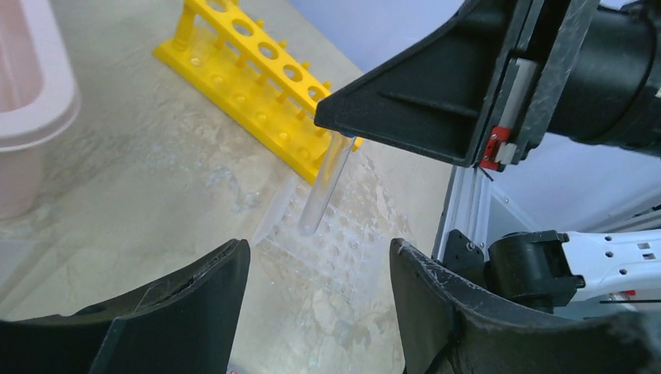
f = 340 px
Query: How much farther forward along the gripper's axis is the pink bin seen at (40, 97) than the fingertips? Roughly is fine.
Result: 0.05 m.
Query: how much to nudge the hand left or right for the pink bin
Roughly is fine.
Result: Left: 0.12 m.
